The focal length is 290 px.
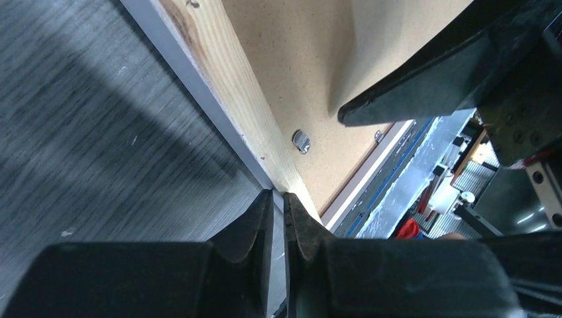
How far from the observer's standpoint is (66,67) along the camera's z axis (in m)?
0.07

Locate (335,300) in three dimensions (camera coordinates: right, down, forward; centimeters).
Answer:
(0.6, 1.5, 3.1)

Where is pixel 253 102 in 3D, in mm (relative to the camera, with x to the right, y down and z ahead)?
(-9, -19, 95)

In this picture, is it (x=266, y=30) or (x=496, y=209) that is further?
(x=496, y=209)

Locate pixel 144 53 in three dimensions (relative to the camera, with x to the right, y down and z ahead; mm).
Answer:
(-39, -30, 81)

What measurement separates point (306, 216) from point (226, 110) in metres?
0.05

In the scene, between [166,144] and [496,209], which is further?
[496,209]

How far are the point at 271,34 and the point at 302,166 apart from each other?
0.08 m

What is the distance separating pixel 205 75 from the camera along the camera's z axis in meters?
0.08

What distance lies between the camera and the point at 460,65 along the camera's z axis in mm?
123

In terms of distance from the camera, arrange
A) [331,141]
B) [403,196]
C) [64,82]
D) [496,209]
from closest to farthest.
[64,82] → [331,141] → [403,196] → [496,209]

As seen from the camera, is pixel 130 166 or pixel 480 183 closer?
pixel 130 166

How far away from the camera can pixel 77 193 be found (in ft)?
0.28

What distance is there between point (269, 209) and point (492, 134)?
0.12 metres

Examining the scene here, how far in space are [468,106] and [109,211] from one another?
0.582 ft

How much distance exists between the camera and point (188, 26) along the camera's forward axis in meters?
0.07

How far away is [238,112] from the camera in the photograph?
92 millimetres

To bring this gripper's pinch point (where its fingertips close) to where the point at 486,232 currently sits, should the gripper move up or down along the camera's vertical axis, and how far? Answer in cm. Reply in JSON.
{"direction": "down", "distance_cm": 23.6}

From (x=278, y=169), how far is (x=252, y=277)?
0.244 feet

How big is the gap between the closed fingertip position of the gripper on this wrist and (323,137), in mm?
49

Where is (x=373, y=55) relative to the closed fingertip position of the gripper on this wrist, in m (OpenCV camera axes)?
(0.060, -0.083, 0.027)

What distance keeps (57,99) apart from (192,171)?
55mm

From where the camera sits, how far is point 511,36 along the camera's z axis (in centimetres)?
11.2

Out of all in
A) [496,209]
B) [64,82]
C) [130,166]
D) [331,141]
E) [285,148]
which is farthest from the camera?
[496,209]

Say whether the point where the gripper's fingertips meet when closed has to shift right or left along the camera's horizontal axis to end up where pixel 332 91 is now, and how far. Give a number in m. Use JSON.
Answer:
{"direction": "right", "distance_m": 0.031}

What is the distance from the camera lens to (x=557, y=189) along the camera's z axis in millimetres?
124

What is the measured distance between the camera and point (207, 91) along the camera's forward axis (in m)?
0.08
